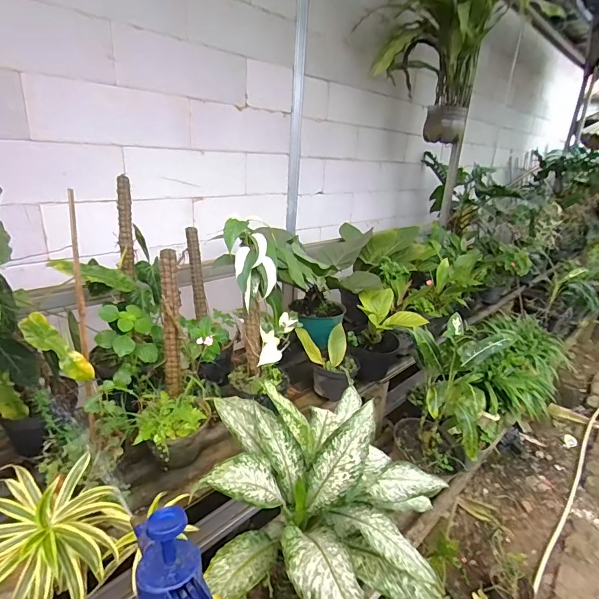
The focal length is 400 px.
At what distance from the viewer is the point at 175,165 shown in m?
1.697

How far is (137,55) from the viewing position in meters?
1.471

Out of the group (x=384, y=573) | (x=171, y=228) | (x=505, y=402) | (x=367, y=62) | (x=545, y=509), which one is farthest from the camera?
(x=367, y=62)

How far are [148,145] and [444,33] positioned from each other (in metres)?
1.746

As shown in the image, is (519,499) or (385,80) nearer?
(519,499)

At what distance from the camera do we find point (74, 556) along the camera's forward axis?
0.604 meters

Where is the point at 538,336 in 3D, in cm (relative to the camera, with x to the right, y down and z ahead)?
(124.8, 19.2, 208.5)

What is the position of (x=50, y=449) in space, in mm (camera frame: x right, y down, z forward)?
(-568, 342, 912)

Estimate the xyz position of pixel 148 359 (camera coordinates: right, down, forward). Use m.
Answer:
(-0.367, 0.146, 0.974)

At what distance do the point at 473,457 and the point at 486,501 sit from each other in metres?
0.965

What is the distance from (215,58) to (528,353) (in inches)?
77.38

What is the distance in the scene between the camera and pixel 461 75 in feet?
7.639

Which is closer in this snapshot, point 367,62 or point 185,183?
point 185,183

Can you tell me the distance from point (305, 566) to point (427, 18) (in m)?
2.582

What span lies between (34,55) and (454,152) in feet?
7.552

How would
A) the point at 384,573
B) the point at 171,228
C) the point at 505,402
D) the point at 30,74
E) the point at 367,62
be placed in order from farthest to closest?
the point at 367,62, the point at 171,228, the point at 505,402, the point at 30,74, the point at 384,573

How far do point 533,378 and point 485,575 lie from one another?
836 mm

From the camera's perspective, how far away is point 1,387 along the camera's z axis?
0.880m

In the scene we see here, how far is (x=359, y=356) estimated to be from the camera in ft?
4.666

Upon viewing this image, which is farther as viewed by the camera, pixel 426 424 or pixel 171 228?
pixel 171 228

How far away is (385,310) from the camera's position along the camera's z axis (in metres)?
1.473

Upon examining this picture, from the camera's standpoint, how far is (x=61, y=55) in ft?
4.316

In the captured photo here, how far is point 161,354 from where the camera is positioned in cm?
101.8
